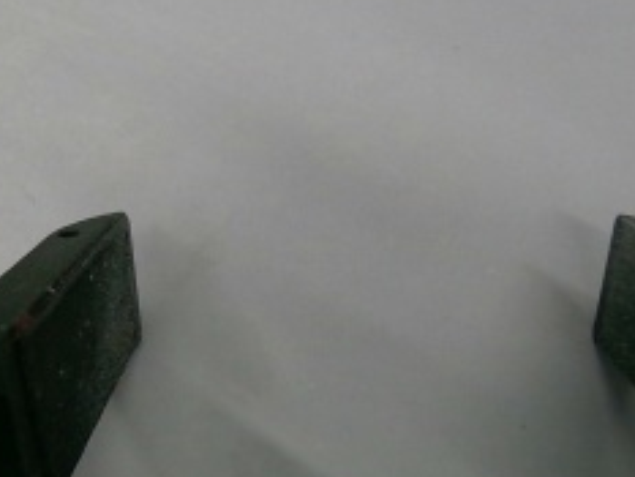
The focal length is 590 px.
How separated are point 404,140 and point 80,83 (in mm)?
68

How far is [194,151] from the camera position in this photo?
11.6 centimetres

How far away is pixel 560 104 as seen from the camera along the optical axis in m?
0.12

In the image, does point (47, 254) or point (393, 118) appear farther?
point (393, 118)

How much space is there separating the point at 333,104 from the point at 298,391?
0.06m

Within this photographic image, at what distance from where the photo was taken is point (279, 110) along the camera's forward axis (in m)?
0.12

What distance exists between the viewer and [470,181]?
11.3 cm

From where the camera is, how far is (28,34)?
129 millimetres

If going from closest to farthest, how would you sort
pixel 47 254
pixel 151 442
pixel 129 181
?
1. pixel 47 254
2. pixel 151 442
3. pixel 129 181

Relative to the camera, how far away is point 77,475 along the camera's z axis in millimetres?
90

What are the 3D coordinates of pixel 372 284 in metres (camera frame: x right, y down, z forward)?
(0.010, 0.008, 0.104)

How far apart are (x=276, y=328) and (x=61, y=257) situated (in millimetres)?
40

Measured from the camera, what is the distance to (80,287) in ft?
0.23

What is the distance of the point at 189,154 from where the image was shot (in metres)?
0.12

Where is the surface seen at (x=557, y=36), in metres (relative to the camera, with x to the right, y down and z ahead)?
(0.053, -0.045, 0.130)

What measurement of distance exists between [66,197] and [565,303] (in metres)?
0.09

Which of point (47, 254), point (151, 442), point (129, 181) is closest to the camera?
point (47, 254)

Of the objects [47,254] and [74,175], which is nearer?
[47,254]

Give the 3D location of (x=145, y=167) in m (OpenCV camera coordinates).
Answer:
(-0.033, -0.014, 0.114)

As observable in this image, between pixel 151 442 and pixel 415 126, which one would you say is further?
pixel 415 126

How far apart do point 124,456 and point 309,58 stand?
85 millimetres

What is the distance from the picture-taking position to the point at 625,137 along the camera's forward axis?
0.12 metres
